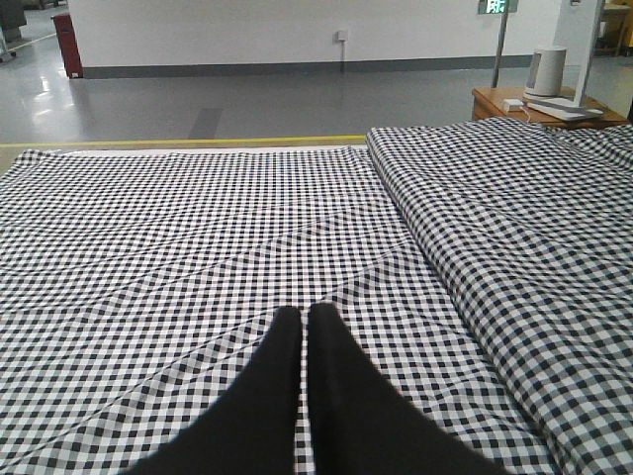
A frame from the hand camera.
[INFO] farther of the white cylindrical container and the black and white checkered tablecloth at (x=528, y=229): the white cylindrical container
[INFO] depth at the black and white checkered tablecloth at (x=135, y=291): 89cm
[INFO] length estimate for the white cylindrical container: 19cm
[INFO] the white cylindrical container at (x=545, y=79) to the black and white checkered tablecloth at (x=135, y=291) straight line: 174cm
